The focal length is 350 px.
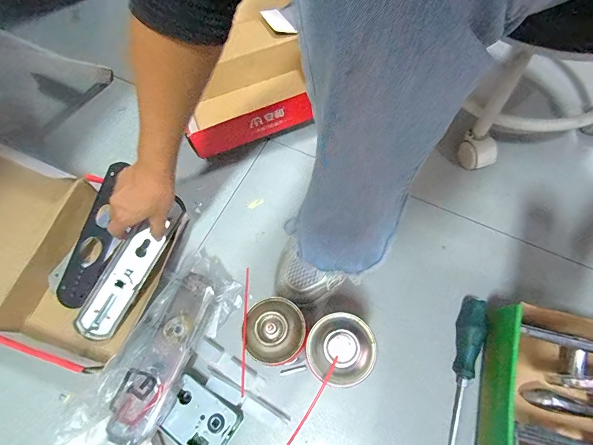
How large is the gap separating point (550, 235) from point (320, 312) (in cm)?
36.8

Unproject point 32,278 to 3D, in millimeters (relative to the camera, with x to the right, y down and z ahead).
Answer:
(-370, 78, 508)

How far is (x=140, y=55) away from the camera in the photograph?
293mm

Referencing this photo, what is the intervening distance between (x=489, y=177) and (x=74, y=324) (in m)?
0.638

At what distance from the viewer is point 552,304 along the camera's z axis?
45.0cm

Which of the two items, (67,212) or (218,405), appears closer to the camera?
(218,405)

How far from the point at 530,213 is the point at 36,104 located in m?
0.814

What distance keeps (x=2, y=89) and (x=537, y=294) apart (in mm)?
836

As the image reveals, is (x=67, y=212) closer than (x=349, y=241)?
No

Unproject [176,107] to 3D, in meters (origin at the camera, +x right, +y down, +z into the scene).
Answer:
(-0.112, -0.108, 0.334)

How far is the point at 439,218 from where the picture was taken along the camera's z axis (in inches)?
20.43

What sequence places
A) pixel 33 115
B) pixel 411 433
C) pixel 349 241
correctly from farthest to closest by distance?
pixel 33 115 → pixel 411 433 → pixel 349 241

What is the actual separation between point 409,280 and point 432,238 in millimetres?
75

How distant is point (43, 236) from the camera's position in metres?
0.514

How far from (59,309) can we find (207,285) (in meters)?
0.226

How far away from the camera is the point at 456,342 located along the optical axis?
44.9 centimetres

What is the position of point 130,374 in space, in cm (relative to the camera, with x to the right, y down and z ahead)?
(-18.6, 17.1, 40.0)

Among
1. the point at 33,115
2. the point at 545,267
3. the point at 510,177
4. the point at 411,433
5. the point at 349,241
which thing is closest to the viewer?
the point at 349,241

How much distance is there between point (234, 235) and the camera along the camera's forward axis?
0.540m

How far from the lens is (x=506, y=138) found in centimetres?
53.4

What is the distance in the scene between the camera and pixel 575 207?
522 millimetres

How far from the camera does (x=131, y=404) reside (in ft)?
1.259

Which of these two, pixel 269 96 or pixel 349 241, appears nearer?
pixel 349 241
